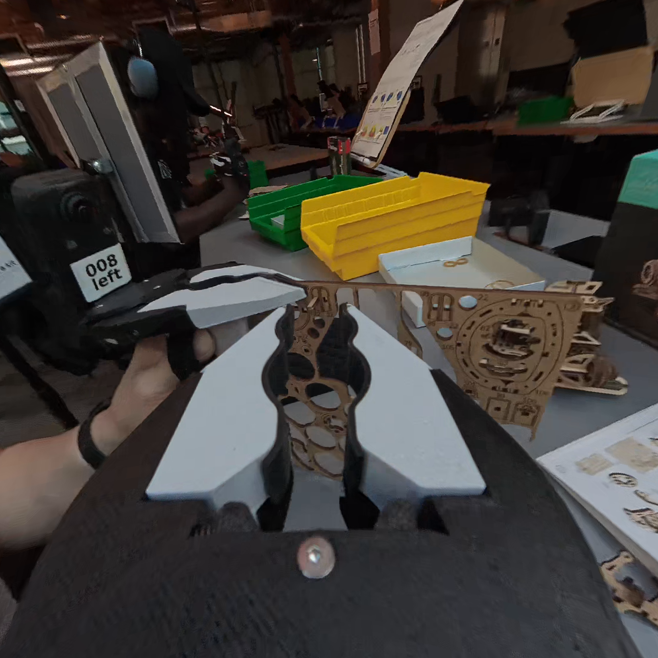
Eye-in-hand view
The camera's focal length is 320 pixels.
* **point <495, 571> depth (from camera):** 4.9 centimetres.
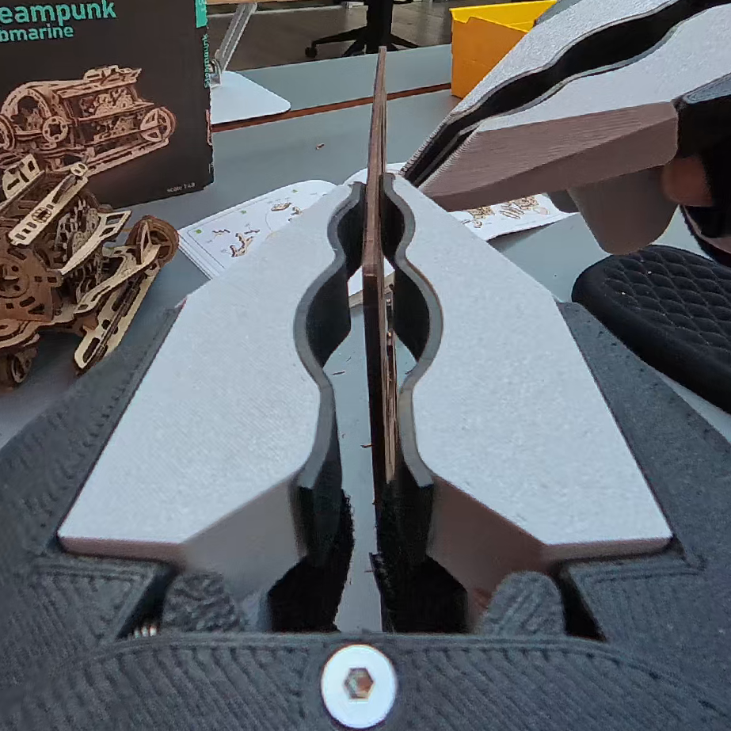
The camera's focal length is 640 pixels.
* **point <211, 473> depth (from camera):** 7.5 centimetres.
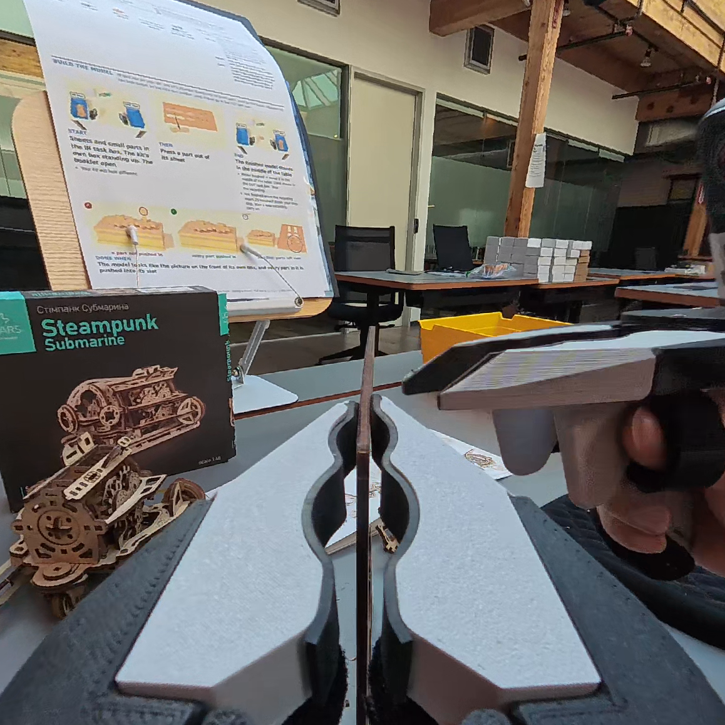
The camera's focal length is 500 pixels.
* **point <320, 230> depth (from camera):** 72.3 centimetres.
